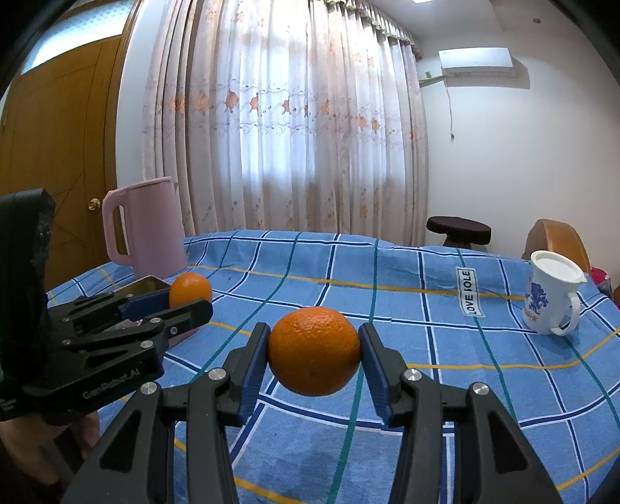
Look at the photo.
How far away does point <293, 434> sit from the point where this was shot? Tell me briefly.
The camera sees point <293, 434> at a depth of 0.152 metres.

How far away does point <410, 382> sit from the point where this was shot? Tell me briefly.
The camera sees point <410, 382> at a depth of 0.070 metres.

How far away does point <421, 262> sit from the point where this was shot? Tell me briefly.
The camera sees point <421, 262> at a depth of 0.357 metres.

How far away does point <412, 337> sit from the point where this was shot? Tell me briefly.
The camera sees point <412, 337> at a depth of 0.255 metres.

How far away does point <268, 395> sit from the point where this was shot? Tell me briefly.
The camera sees point <268, 395> at a depth of 0.188 metres.

How far away does point <222, 92> sit from the point where this was shot? Tell me briefly.
The camera sees point <222, 92> at a depth of 0.906 metres.

